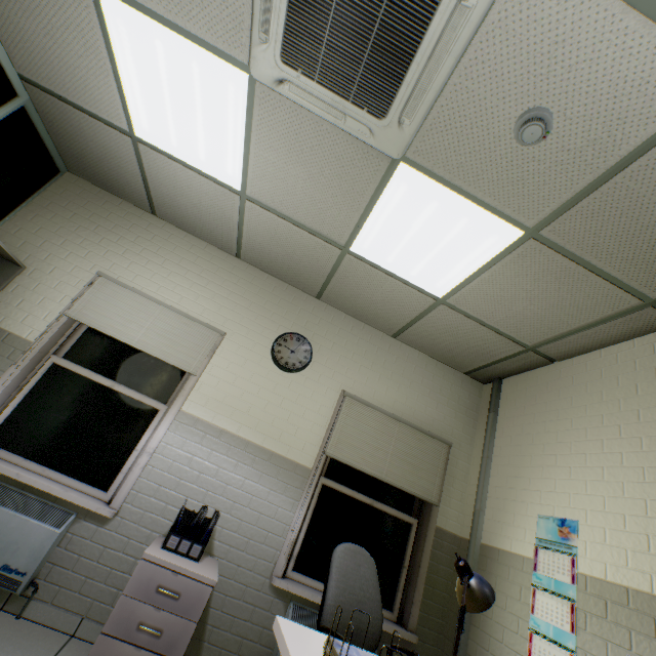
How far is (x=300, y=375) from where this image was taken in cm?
343

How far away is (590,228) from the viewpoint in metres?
1.98

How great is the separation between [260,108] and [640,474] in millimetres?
3398

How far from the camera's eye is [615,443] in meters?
2.33

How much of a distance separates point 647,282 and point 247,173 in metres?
2.93

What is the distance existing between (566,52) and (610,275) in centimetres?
145

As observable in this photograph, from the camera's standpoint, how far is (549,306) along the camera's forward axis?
2611mm

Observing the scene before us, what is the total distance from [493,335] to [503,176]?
1.68 meters

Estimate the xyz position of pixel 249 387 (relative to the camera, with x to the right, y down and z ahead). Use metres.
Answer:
(-0.77, 0.59, 3.23)

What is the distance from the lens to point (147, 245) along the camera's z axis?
11.4 feet

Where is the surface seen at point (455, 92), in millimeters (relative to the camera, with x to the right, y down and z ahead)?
(648, -1194, 1665)

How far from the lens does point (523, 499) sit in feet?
9.20

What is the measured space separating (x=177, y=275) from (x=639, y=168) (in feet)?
11.9

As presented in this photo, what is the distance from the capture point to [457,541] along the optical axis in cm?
325

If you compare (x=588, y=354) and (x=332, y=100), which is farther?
(x=588, y=354)

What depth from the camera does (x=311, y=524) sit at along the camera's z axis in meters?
3.05

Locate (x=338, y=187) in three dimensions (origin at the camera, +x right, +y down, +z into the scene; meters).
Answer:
(0.08, -1.03, 2.40)

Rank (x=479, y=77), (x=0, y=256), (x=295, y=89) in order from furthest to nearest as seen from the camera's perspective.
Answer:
(x=0, y=256)
(x=295, y=89)
(x=479, y=77)

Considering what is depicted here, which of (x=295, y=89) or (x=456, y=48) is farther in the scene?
(x=295, y=89)

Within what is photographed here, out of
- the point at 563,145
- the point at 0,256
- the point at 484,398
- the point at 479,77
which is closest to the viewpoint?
the point at 479,77

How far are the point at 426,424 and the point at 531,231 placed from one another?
7.45 ft

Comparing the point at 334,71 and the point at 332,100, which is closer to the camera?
the point at 334,71

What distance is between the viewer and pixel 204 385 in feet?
10.2
